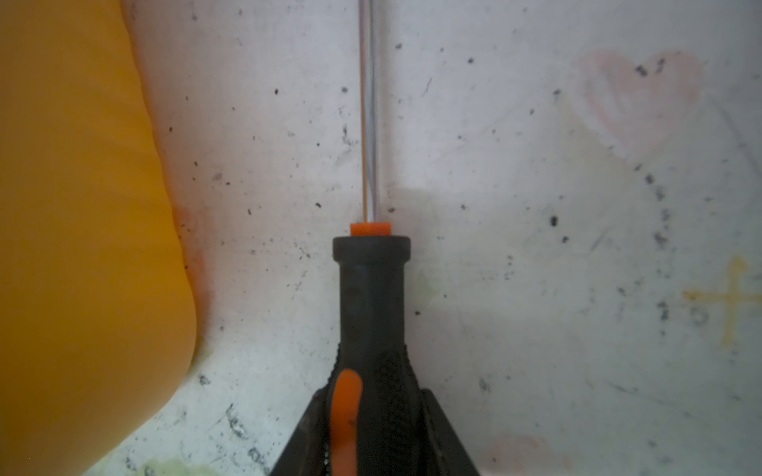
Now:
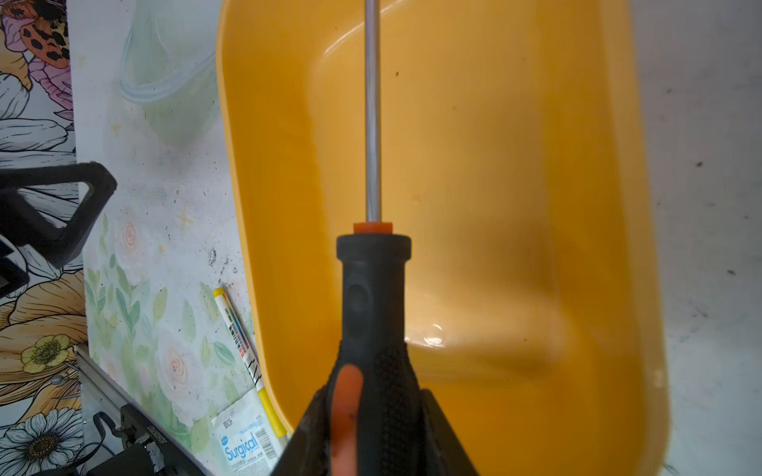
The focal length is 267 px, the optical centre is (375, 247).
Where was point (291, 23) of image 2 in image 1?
out of view
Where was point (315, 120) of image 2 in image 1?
out of view
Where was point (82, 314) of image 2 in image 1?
out of view
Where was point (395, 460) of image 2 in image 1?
on the gripper
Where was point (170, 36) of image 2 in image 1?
out of view
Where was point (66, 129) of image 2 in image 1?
out of view
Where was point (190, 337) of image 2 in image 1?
out of view
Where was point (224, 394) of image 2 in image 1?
out of view
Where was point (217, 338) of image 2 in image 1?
out of view
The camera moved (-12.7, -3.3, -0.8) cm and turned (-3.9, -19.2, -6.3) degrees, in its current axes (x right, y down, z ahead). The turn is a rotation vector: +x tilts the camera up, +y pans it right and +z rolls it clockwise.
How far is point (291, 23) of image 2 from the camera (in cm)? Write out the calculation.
Match in image 1: out of view, so can't triangulate
Depth ≈ 15.8 cm
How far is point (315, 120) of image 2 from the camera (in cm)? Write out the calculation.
Match in image 1: out of view, so can't triangulate
Depth ≈ 19.2 cm
